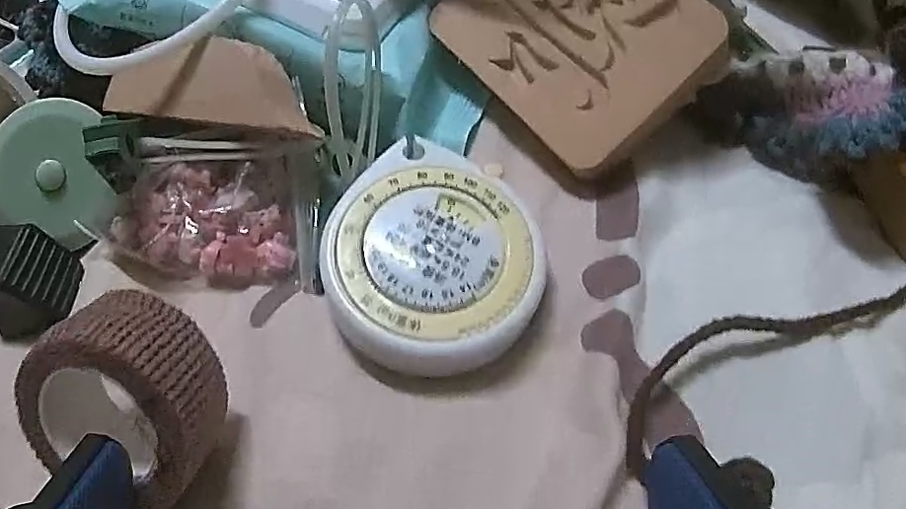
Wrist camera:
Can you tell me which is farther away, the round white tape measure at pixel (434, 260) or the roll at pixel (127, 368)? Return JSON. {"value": "round white tape measure"}
